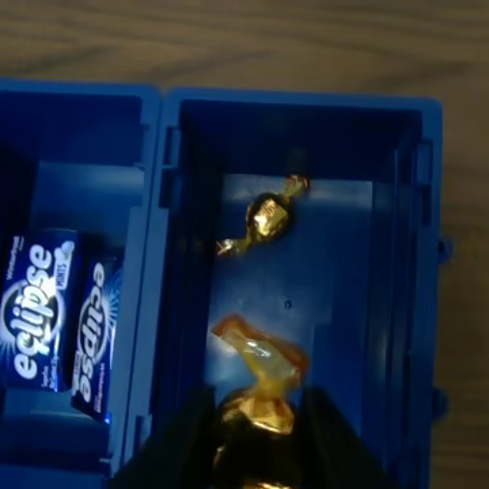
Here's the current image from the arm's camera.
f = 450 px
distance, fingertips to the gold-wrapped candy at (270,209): 13.5 centimetres
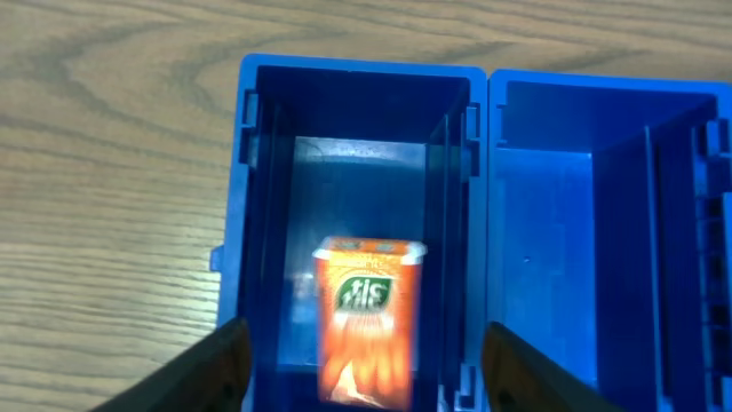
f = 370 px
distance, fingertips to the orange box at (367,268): 6.4 centimetres
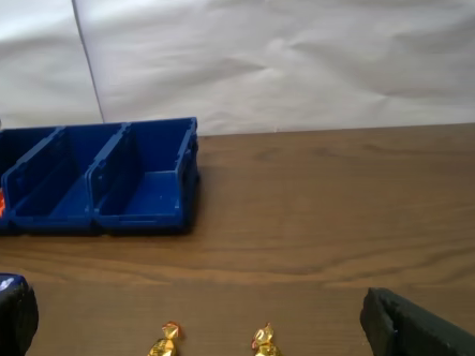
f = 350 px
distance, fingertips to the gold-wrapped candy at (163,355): 18.7 centimetres
